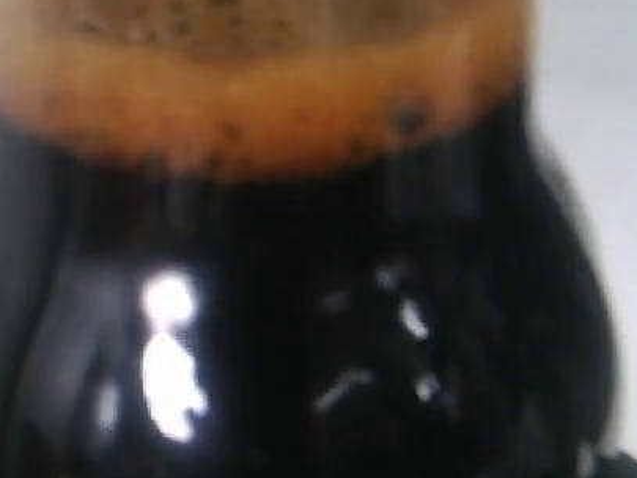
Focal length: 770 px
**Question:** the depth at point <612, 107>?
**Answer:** about 43.6 centimetres

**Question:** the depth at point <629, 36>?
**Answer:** about 49.5 centimetres

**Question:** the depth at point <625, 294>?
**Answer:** about 32.8 centimetres

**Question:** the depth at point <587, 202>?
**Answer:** about 37.5 centimetres

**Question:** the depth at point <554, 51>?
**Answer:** about 48.4 centimetres

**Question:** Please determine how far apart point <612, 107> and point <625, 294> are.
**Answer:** about 14.7 centimetres

